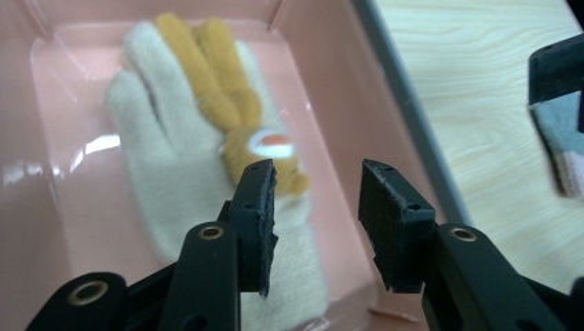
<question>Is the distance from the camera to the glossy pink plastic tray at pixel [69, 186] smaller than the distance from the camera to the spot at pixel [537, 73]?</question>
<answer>no</answer>
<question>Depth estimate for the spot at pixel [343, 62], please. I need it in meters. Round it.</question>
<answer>0.20</answer>
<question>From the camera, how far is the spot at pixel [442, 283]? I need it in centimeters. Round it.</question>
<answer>7</answer>
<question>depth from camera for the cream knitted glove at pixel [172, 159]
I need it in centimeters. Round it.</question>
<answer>15</answer>
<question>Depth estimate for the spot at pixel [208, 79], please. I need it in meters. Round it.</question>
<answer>0.18</answer>
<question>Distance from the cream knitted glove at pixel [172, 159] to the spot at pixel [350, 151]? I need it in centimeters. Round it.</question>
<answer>12</answer>
